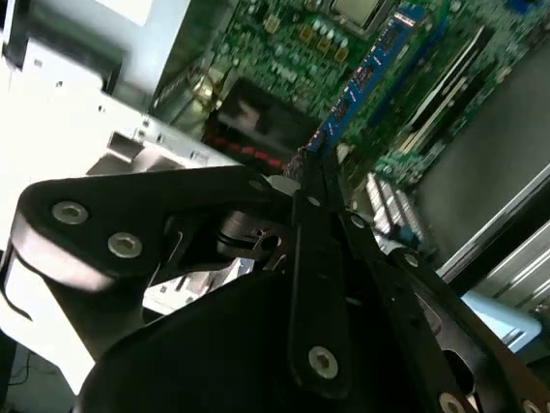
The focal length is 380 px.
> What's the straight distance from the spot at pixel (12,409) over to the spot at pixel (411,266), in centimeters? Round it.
275 cm.
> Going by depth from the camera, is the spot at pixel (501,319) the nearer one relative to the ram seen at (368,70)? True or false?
False.
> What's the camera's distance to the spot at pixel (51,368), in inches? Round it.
75 in.
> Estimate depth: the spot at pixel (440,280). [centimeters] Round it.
12 cm.
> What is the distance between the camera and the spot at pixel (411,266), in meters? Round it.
0.12 m.
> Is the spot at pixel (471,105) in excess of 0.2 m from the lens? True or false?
True.
